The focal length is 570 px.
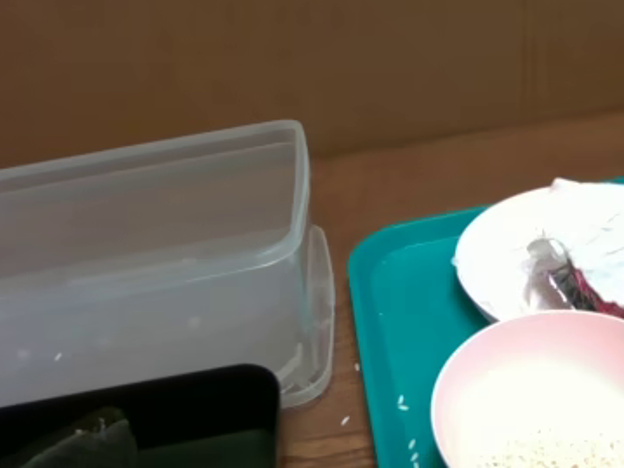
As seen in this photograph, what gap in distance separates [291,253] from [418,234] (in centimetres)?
18.2

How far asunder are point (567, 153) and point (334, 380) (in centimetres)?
33.3

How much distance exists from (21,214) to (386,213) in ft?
0.914

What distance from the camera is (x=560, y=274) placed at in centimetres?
29.7

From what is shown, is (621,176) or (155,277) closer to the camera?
(155,277)

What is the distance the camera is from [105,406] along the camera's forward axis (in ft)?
0.993

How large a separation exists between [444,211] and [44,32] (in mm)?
414

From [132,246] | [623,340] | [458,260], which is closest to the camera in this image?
[623,340]

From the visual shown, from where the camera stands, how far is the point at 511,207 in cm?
40.6

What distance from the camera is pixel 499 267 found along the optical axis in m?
0.382

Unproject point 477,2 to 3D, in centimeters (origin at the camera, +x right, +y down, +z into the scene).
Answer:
(16.0, -22.5, 53.2)

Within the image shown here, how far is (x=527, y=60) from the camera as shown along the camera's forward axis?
556mm

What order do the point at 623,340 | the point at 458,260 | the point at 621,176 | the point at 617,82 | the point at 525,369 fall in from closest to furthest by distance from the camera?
the point at 623,340, the point at 525,369, the point at 458,260, the point at 621,176, the point at 617,82

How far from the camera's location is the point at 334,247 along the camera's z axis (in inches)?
18.03

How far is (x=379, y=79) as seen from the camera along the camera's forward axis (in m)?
0.577

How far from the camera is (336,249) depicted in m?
0.455

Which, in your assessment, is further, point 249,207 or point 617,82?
point 617,82

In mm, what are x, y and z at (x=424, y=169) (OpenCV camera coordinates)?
(111, -63, 544)

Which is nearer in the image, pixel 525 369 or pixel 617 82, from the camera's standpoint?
pixel 525 369

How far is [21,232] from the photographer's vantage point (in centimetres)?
46.5

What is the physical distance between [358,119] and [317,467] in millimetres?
397

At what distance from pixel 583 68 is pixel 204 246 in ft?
1.375

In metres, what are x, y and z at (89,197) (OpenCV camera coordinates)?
(-0.161, -0.027, 0.449)
